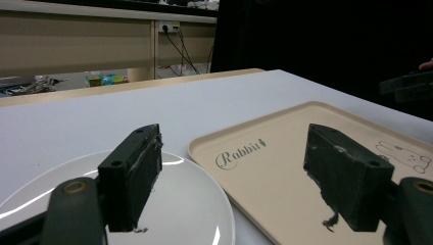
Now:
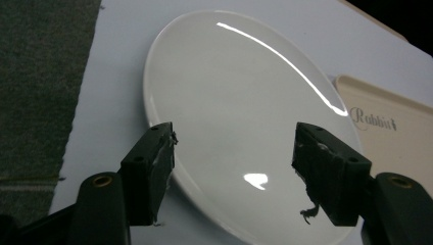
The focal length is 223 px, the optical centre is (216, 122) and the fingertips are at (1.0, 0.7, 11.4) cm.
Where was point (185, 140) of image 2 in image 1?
out of view
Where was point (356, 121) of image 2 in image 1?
[224, 165]
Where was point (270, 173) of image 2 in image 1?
out of view
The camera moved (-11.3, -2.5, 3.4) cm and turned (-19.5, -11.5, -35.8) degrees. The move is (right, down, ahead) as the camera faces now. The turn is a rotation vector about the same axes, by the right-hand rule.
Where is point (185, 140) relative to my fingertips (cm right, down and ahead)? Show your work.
In image 1: out of view, so can't triangulate
Estimated depth ≈ 14.8 cm
Right of the camera = (x − centre x) × depth / focal length = (185 − 216) × 14.8 / 223 = -2.1 cm
Down from the camera = (y − centre y) × depth / focal length = (140 − 122) × 14.8 / 223 = 1.2 cm
From the fingertips = (right, down, depth) − fingertips = (-2.1, 1.2, 14.8) − (1.0, 0.7, 11.4) = (-3.1, 0.5, 3.4) cm
Between the fingers? no
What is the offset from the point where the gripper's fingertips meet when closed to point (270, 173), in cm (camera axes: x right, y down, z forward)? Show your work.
In image 1: out of view, so can't triangulate
Estimated depth ≈ 17.1 cm
Right of the camera = (x − centre x) × depth / focal length = (270 − 216) × 17.1 / 223 = 4.1 cm
Down from the camera = (y − centre y) × depth / focal length = (173 − 122) × 17.1 / 223 = 3.9 cm
From the fingertips = (right, down, depth) − fingertips = (4.1, 3.9, 17.1) − (1.0, 0.7, 11.4) = (3.1, 3.2, 5.7) cm
Between the fingers? no
